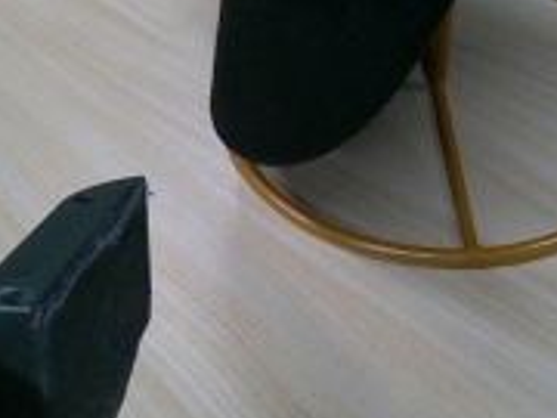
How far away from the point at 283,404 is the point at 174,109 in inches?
4.81

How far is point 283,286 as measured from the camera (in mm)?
199

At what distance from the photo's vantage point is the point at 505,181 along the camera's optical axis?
0.21 m

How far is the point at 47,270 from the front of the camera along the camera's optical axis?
7.1 centimetres

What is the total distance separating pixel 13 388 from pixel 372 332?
13.1 centimetres

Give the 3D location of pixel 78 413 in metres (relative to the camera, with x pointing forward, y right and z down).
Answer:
(0.074, -0.021, 0.022)

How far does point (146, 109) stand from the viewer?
0.832 ft

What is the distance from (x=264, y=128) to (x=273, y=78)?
1.4 centimetres

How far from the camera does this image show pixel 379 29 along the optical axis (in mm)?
119

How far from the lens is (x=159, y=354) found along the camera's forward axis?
0.621 ft

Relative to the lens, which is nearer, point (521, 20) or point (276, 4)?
point (276, 4)

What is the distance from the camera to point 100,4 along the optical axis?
0.30m

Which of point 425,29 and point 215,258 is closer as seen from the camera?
point 425,29

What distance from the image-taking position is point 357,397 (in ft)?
0.58

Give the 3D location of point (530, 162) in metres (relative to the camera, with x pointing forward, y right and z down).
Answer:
(0.219, 0.084, -0.015)

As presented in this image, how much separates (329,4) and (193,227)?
0.10 metres

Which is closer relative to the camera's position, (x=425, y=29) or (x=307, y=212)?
(x=425, y=29)

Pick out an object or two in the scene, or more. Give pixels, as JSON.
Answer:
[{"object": "gold wire stand", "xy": [524, 252]}]
